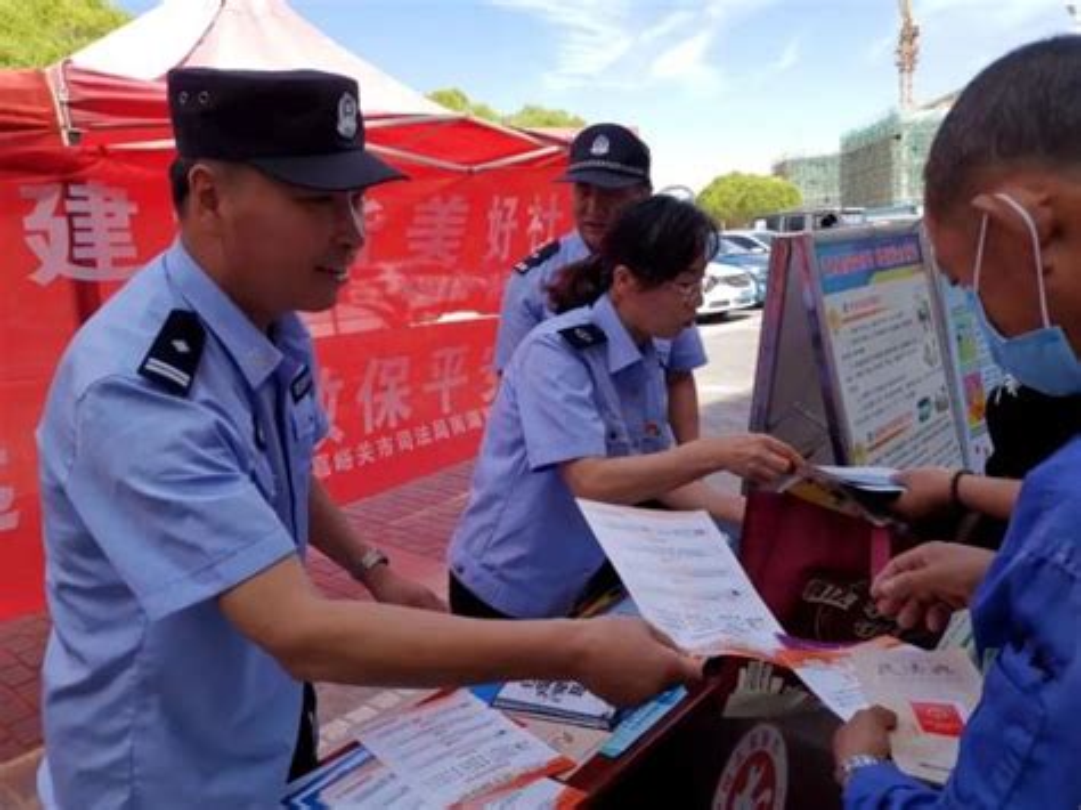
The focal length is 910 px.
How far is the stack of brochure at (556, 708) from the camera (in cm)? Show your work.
Edges: (497, 690), (619, 713)
True size ≈ 17.0 cm
Apparent size = √((619 - 497)² + (713 - 690)²) = 124 px
Depth = focal length · true size / apparent size = 910 · 17.0 / 124 = 124.8 cm
